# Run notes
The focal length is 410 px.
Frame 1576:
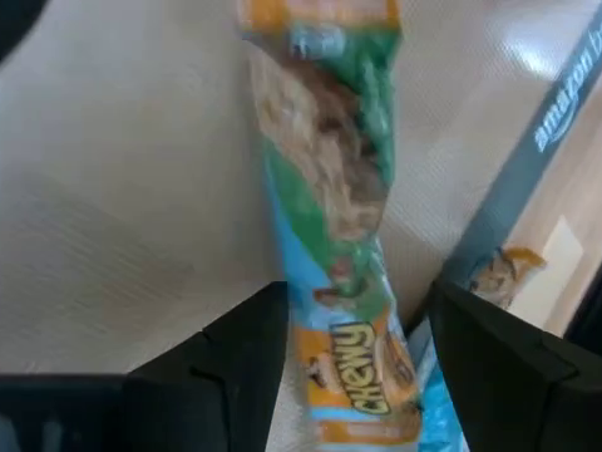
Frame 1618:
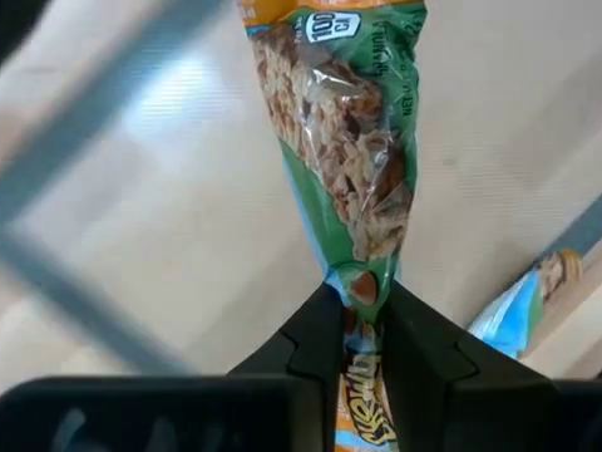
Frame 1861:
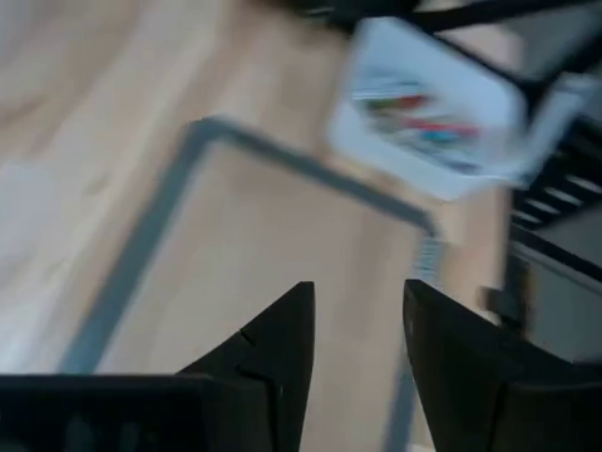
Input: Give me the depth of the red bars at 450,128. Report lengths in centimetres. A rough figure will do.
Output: 48
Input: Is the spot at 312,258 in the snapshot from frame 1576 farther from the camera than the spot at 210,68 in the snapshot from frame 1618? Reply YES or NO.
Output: NO
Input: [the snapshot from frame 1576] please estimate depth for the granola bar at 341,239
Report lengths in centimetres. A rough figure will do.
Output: 10
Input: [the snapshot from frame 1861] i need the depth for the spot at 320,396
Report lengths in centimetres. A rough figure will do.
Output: 35
